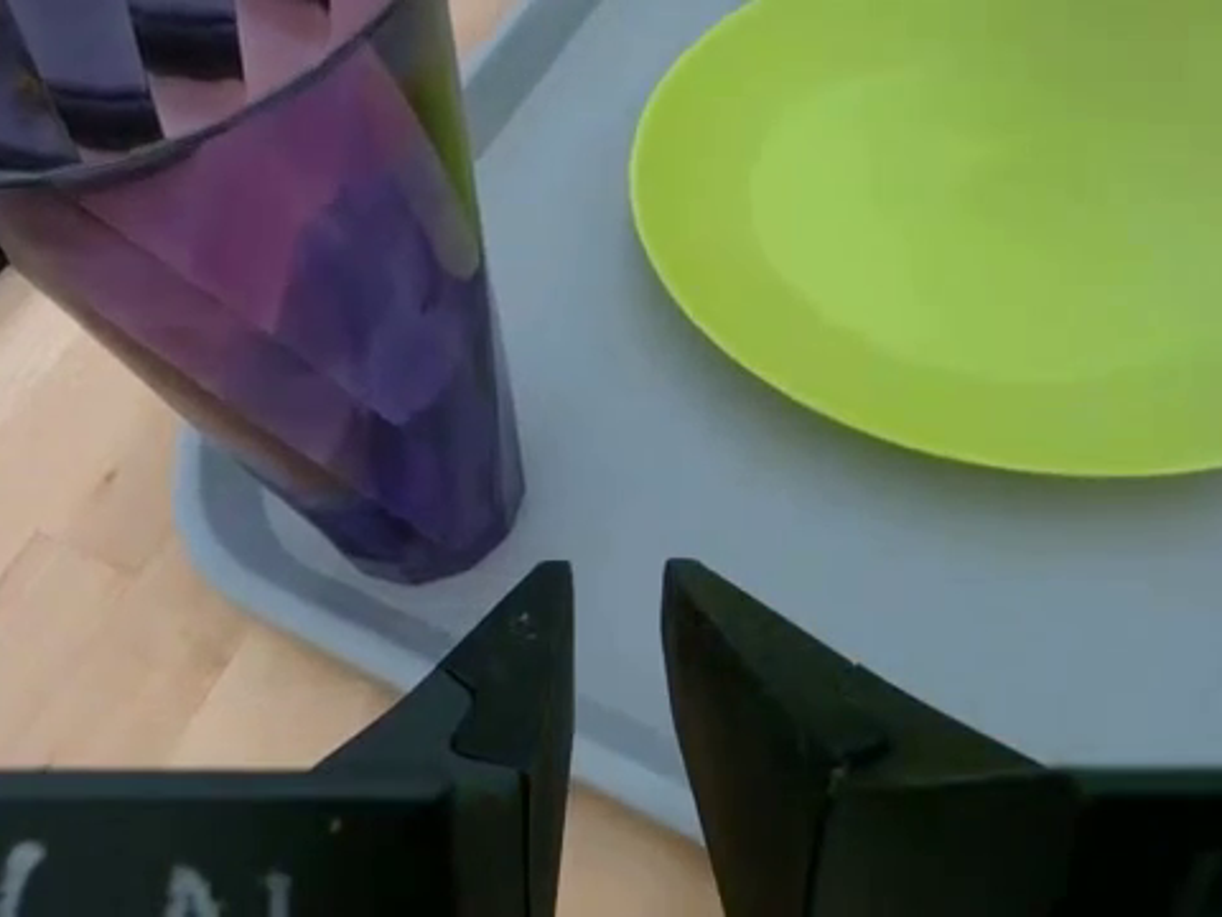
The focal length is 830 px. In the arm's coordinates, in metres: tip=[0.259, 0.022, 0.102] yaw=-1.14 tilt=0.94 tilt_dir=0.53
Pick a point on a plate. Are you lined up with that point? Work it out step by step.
Plate: at (991, 202)
Going straight down, the gripper lands at: (642, 781)
Gap right in the image ≈ 0.127 m
Gap up in the image ≈ 0.179 m
Image right, in the arm's axes = (cos(yaw), sin(yaw)) = (cos(-1.14), sin(-1.14)) = (0.418, -0.909)
Image up, in the arm's axes = (-sin(yaw), cos(yaw)) = (0.909, 0.418)
Move = gap right × image right + gap up × image up = 0.127 × (0.418, -0.909) + 0.179 × (0.909, 0.418) = (0.216, -0.041) m
Goal = tip + move = (0.259, 0.022) + (0.216, -0.041) = (0.475, -0.019) m
Length of the move = √(0.216² + (-0.041)²) = 0.220 m
Lined up (within 0.02 m)? 0.220 ≥ 0.02, so no
